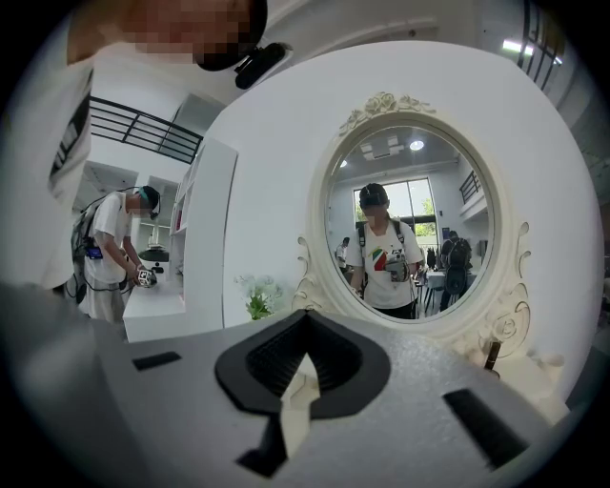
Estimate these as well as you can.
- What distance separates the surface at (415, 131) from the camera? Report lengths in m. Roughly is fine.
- Roughly 0.31 meters
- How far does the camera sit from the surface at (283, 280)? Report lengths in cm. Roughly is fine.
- Roughly 51 centimeters
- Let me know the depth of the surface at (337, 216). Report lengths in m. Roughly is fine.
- Roughly 0.43 meters
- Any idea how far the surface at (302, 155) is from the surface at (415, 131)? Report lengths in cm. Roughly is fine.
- Roughly 42 centimeters
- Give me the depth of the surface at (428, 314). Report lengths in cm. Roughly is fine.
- Roughly 26 centimeters
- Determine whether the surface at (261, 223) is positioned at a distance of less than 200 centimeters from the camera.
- Yes
